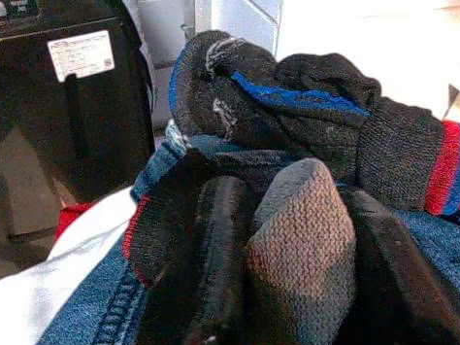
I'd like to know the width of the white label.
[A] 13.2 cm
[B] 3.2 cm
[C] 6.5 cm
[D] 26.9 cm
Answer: [C]
